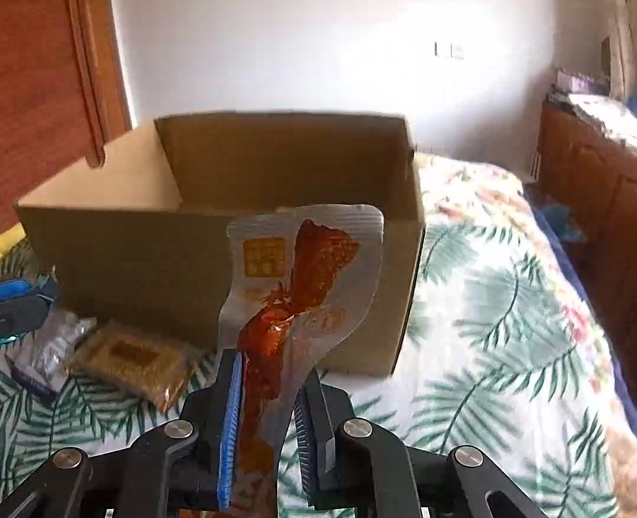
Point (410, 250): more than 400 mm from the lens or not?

No

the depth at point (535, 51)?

1517 mm

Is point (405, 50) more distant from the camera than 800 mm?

Yes

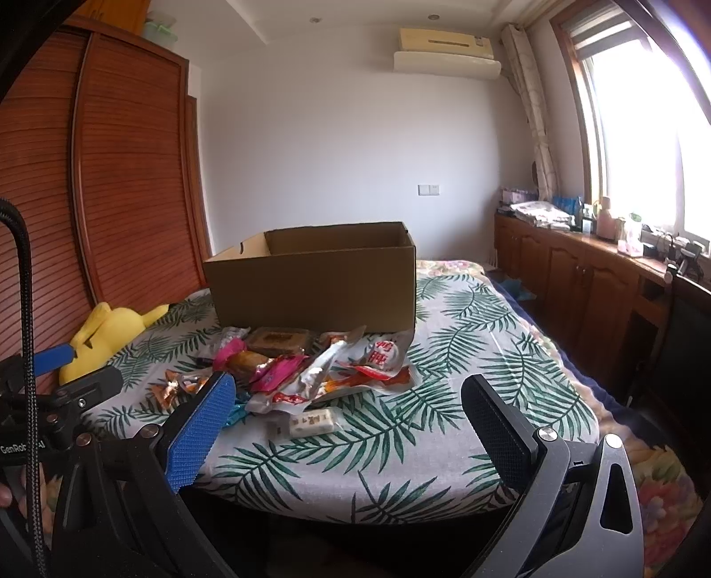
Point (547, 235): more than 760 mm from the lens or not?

Yes

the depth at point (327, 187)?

2058 mm

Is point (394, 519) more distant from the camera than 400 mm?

No

